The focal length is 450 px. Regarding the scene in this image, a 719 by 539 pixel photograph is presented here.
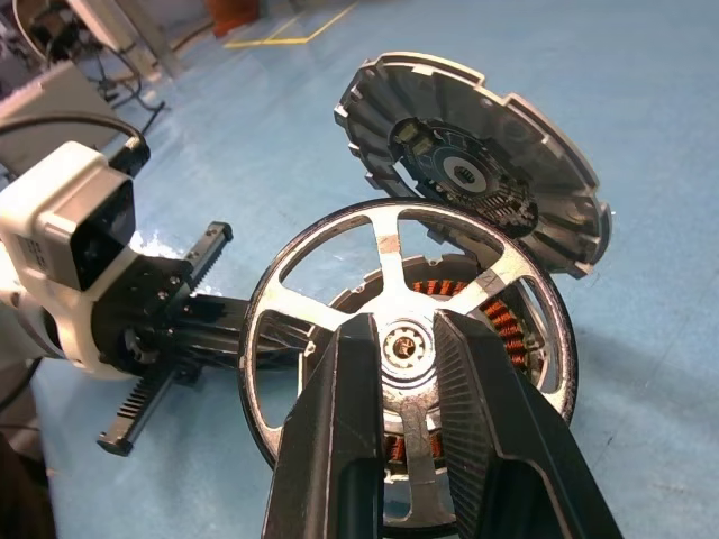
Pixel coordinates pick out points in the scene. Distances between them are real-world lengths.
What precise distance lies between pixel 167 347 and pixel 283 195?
18.8cm

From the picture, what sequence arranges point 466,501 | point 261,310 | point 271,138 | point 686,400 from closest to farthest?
point 466,501
point 261,310
point 686,400
point 271,138

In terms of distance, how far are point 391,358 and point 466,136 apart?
61 mm

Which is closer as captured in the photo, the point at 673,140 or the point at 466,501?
the point at 466,501

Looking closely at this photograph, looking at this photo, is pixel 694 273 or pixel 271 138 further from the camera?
pixel 271 138

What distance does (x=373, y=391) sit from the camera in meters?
0.069

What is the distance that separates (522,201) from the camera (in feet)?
0.405

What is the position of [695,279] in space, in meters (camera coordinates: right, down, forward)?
(0.141, 0.004, 0.181)

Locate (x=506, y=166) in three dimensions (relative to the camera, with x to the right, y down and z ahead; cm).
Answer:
(4.1, -2.8, 12.0)

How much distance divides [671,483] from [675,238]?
11.1 centimetres

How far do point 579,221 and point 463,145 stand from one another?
3.6 cm

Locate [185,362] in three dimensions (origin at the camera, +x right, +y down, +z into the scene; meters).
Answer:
(-0.079, 0.044, 0.210)

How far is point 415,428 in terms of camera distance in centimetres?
9.9

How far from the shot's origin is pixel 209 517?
19.4cm

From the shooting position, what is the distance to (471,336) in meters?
0.080

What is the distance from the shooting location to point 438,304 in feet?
0.363

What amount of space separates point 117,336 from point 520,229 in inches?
6.68

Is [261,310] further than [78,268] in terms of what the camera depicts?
No

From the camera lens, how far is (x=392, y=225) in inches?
4.63

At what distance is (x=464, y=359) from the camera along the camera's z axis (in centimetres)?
7.6

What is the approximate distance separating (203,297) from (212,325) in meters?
0.020

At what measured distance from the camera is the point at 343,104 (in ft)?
0.442

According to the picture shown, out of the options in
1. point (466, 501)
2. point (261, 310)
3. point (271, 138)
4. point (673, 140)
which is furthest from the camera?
point (271, 138)
